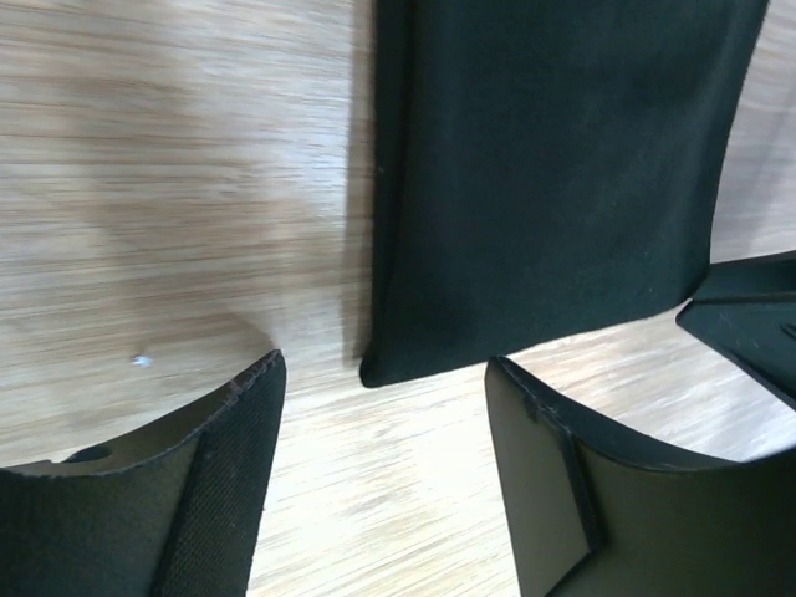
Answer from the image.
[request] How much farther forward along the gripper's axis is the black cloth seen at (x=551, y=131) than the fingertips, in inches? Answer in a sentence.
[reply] Projected onto the approach axis, the distance from the fingertips to the black cloth seen at (x=551, y=131) comes to 2.3 in.
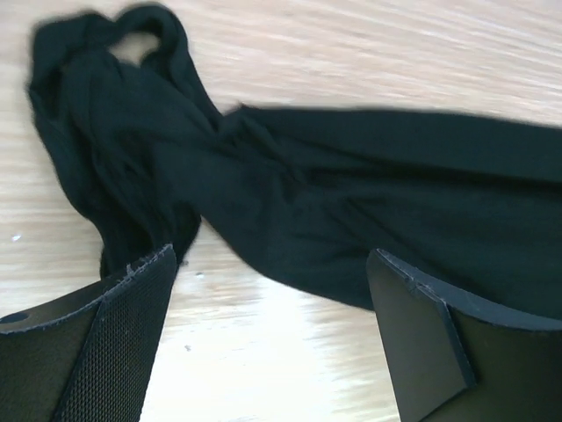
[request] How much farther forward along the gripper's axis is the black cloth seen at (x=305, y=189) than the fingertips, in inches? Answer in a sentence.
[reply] Projected onto the approach axis, the distance from the fingertips to the black cloth seen at (x=305, y=189) comes to 5.1 in.
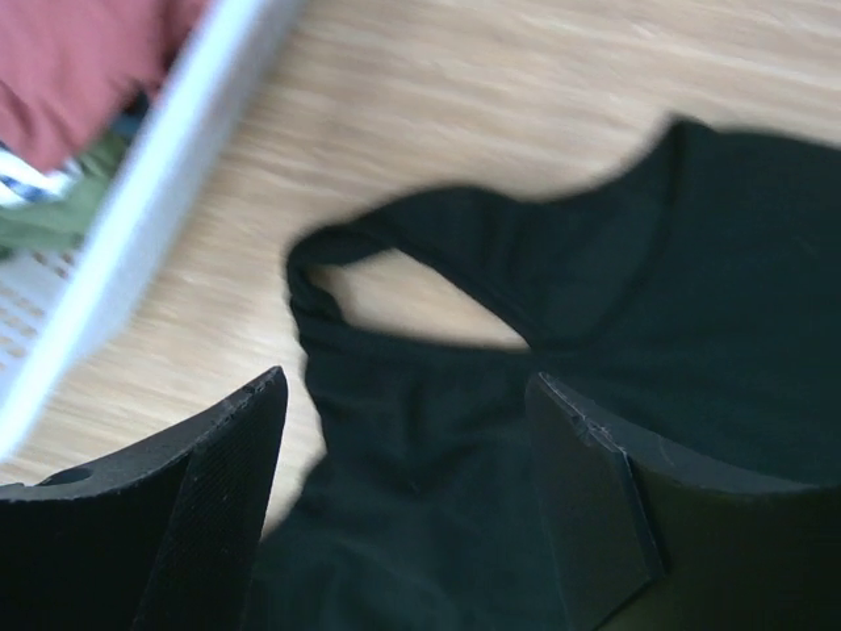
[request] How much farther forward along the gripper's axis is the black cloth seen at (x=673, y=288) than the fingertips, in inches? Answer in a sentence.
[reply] Projected onto the approach axis, the distance from the fingertips to the black cloth seen at (x=673, y=288) comes to 3.9 in.
